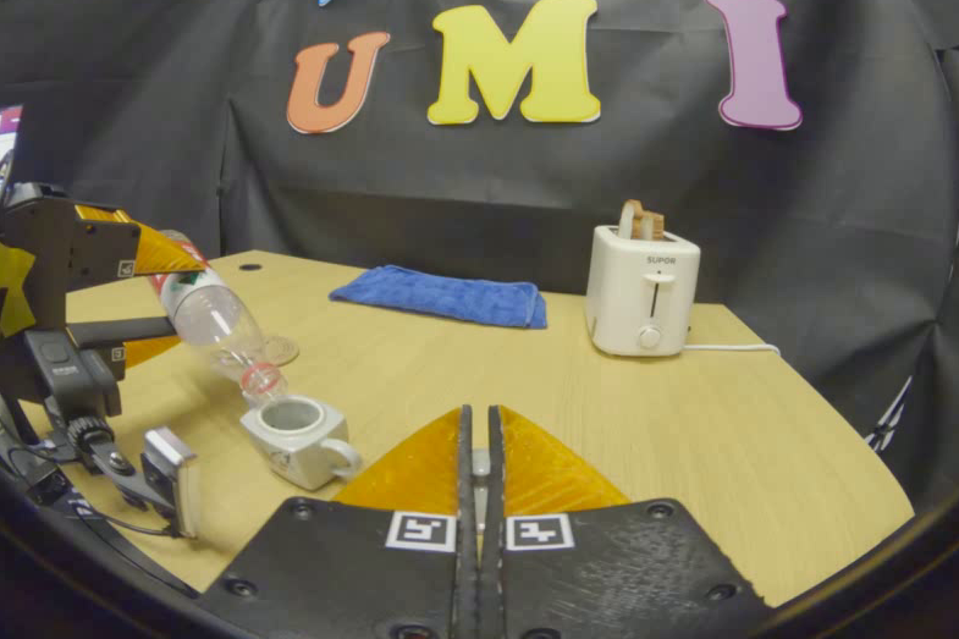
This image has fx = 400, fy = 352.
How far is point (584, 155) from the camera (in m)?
0.681
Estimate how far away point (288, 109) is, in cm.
101.9
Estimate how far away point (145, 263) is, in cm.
22.5
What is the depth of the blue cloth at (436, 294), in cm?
72.0
